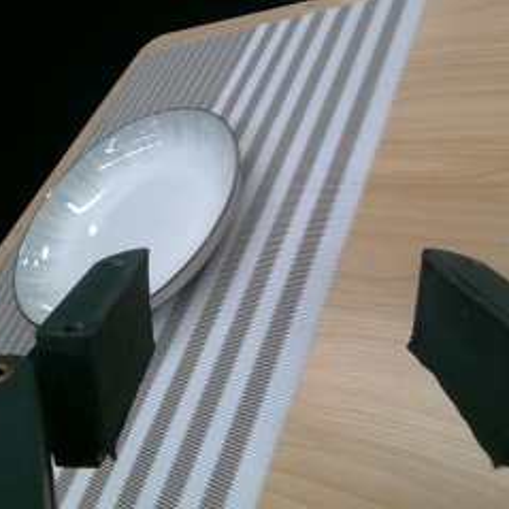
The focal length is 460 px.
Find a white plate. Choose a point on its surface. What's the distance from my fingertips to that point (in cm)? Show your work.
Where the fingertips would meet: pixel (282, 280), depth: about 11.2 cm
White plate: pixel (137, 207), depth: about 34.7 cm
Ahead = object depth - fingertip depth = 34.7 - 11.2 = 23.5 cm
Right of the fingertips: about -9.0 cm
Down from the fingertips: about -4.0 cm
Total distance = sqrt(ahead^2 + right^2 + down^2) = sqrt(23.5^2 + (-9.0)^2 + (-4.0)^2) = 25.5 cm
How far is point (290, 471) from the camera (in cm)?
19.3
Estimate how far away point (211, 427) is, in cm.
22.1
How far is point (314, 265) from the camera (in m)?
0.24
